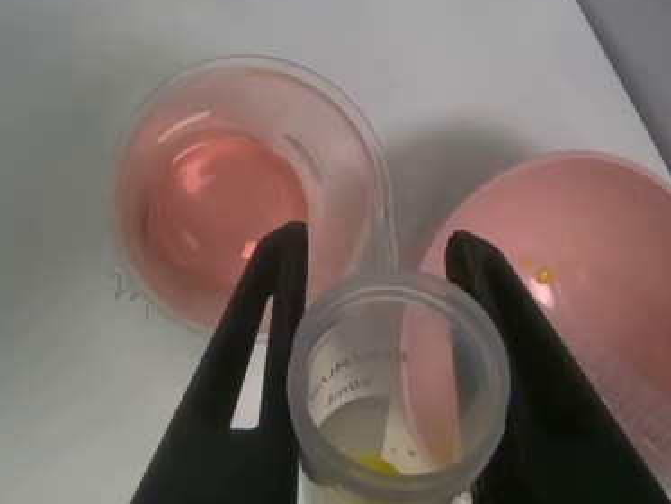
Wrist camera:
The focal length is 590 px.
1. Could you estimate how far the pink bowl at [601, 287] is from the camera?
286 millimeters
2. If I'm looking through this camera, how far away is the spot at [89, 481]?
251 millimeters
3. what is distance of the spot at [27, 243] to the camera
243 millimeters
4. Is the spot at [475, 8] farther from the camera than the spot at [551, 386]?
yes
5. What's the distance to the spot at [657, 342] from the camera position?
268 millimeters
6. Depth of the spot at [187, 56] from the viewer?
259 millimeters
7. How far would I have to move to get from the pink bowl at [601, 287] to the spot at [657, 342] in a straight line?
35 millimeters
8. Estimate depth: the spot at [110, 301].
252 millimeters
